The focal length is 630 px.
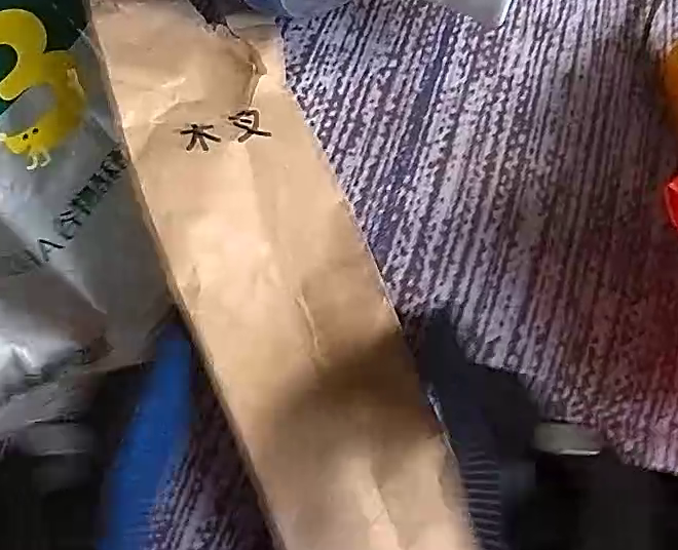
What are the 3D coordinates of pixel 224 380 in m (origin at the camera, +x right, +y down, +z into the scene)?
(-0.020, 0.019, 0.111)

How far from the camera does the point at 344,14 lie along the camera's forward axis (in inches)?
5.85

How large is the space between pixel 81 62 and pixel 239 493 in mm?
103

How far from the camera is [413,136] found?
0.463ft

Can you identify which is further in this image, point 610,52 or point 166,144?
point 610,52

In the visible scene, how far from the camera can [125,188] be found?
131mm

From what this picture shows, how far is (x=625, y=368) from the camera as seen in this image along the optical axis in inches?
5.04

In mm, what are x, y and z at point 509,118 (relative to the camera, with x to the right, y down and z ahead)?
(40, -36, 141)

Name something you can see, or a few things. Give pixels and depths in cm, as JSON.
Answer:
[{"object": "long paper sleeve", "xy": [278, 282], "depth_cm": 11.8}, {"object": "table", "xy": [526, 141], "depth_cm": 14.0}]

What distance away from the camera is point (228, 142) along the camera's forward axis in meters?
0.12

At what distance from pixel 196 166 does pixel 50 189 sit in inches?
1.52

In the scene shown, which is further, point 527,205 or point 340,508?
point 527,205

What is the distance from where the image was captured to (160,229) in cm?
11.2

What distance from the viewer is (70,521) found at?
0.07 m

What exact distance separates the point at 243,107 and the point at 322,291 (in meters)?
0.04

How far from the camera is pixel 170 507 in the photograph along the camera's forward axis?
124mm

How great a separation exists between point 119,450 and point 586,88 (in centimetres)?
13.0
